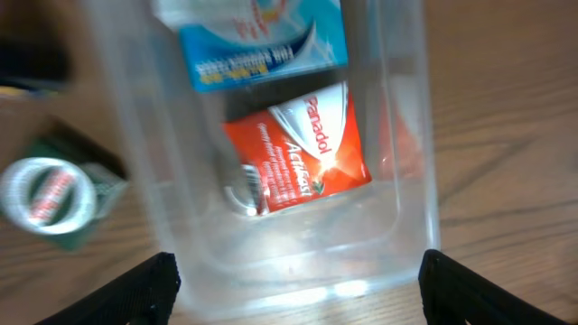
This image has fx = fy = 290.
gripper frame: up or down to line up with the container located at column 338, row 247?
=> In the gripper frame, the vertical direction toward the container located at column 338, row 247 is down.
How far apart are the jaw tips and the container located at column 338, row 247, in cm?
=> Distance from the claw tips to the container located at column 338, row 247 is estimated at 16.3 cm.
